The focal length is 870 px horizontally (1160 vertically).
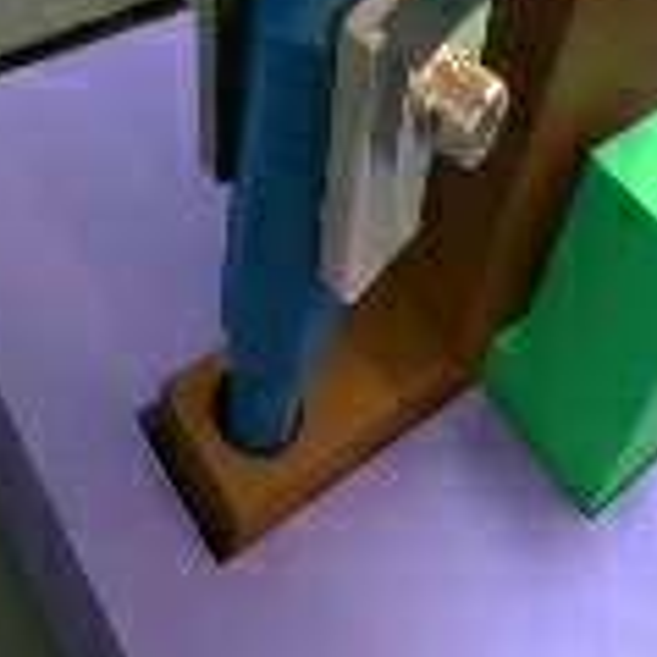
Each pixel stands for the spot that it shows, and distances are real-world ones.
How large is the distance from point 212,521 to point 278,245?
2.02 inches

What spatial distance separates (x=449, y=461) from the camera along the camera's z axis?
0.638 ft

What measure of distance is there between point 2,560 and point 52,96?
96mm

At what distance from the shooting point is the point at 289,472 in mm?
173

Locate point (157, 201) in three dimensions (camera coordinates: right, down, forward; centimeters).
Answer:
(-4.5, -2.5, 22.2)

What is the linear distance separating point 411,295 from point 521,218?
0.111 ft

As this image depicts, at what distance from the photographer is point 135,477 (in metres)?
0.176

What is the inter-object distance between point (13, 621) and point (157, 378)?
0.065 metres

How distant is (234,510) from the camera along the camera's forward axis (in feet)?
0.543

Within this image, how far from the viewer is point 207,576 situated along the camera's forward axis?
0.550ft

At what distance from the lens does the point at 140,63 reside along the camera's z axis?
0.252m

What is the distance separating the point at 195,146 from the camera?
9.32 inches

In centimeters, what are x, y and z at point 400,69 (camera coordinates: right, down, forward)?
(0.9, -2.6, 11.6)

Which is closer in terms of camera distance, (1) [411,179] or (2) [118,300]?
(1) [411,179]

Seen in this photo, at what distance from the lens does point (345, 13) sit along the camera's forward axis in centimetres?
11.8

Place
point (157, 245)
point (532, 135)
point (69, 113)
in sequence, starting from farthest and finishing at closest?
point (69, 113) > point (157, 245) > point (532, 135)

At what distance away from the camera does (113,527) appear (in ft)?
0.555

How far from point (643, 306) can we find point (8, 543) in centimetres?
16.0

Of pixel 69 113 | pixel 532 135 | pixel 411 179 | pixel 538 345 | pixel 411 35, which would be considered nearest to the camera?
pixel 411 35

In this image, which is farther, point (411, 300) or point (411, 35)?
point (411, 300)

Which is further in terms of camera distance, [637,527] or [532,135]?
[637,527]

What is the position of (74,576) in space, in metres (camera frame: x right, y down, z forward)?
(-0.051, 0.038, 0.170)

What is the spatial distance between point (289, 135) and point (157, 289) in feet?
0.270
